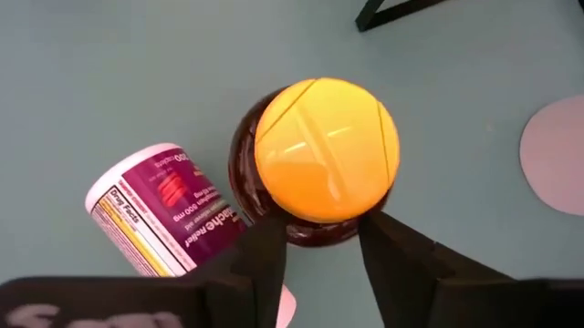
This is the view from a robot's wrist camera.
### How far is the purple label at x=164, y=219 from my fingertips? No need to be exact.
9 centimetres

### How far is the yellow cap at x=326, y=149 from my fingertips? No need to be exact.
3 centimetres

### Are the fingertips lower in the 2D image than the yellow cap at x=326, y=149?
yes

